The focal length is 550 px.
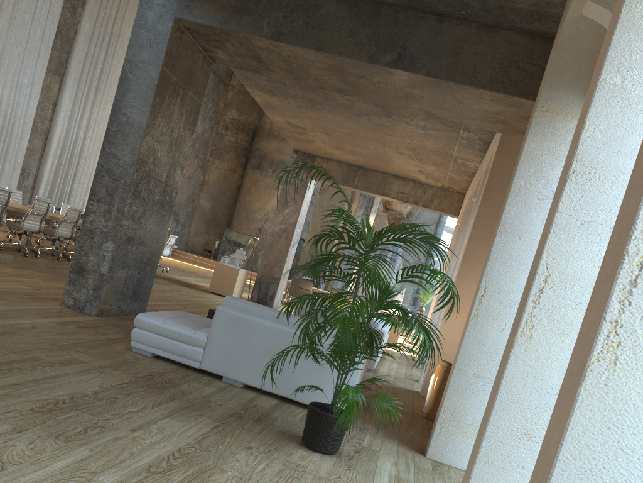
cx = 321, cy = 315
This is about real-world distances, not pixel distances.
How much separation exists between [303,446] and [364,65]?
12.8 feet

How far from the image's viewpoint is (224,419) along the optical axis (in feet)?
12.3

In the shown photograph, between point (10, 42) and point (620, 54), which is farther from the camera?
point (10, 42)

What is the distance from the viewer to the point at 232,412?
3.96 metres

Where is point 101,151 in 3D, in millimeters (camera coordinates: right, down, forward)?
(-2366, -1764, 5932)

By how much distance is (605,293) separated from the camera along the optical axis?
1382 mm

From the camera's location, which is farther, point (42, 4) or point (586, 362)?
point (42, 4)

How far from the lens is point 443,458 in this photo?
4.28 m

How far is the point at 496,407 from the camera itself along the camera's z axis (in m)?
2.33

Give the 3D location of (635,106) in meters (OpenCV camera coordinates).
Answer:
(1.26, -0.84, 2.22)

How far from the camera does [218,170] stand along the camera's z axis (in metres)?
28.2

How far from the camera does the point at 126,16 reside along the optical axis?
1817cm

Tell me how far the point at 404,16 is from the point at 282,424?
4.10 m

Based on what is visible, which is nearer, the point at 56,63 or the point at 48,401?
the point at 48,401

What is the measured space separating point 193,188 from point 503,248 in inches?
983

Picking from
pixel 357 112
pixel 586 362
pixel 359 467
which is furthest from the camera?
pixel 357 112

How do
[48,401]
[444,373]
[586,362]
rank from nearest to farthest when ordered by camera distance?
1. [586,362]
2. [48,401]
3. [444,373]

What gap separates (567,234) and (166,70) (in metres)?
5.05

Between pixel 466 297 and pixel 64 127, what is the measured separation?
14.9m

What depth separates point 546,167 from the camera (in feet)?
13.5

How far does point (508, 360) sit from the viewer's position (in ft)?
7.61

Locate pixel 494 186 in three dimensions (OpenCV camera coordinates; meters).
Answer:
(2.18, -1.63, 6.96)

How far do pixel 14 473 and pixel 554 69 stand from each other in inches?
168
